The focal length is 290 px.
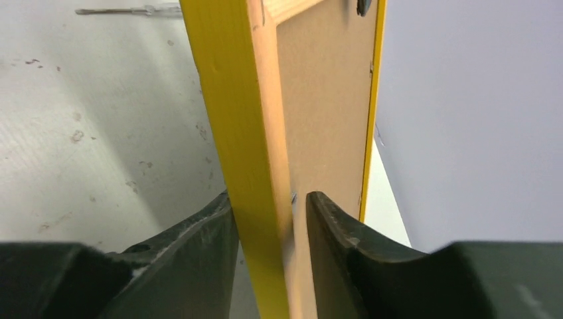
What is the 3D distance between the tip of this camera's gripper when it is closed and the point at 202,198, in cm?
18.1

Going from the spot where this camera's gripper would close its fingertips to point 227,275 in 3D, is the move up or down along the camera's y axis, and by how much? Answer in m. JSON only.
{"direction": "down", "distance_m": 0.026}

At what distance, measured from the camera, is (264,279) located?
13.2 centimetres

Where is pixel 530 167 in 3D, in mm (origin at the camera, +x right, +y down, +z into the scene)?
(524, 17, 594)

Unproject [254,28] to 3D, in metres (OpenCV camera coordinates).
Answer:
(-0.007, -0.034, 0.076)

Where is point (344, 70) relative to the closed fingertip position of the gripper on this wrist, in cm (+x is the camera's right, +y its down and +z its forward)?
(5.3, -8.6, 7.1)

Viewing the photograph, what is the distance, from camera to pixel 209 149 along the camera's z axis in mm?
328

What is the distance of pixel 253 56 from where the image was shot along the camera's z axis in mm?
78

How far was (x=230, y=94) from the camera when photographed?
3.41 inches

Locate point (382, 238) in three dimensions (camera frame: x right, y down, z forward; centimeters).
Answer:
(2.9, 2.3, 8.2)

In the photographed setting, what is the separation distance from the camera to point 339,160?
0.242m

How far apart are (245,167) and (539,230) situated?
809 mm

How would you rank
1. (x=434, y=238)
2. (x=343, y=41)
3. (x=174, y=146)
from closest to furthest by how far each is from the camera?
(x=343, y=41) → (x=174, y=146) → (x=434, y=238)

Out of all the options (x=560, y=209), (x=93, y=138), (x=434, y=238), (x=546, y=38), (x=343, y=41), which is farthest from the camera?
(x=434, y=238)

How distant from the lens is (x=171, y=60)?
31.1 cm

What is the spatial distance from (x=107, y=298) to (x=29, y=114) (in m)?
0.240

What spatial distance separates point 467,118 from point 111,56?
0.672 m

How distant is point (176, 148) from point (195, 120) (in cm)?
4.2

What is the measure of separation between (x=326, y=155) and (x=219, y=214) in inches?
4.60

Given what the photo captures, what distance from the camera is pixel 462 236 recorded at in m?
0.735

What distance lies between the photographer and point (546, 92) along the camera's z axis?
21.04 inches

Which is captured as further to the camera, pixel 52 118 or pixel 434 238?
pixel 434 238

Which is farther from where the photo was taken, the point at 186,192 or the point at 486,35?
the point at 486,35

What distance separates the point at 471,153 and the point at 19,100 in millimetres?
765

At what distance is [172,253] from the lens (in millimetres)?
68

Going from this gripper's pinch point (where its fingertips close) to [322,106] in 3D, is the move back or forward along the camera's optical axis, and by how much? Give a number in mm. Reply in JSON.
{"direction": "forward", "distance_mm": 32}

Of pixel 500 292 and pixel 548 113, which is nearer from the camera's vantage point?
pixel 500 292
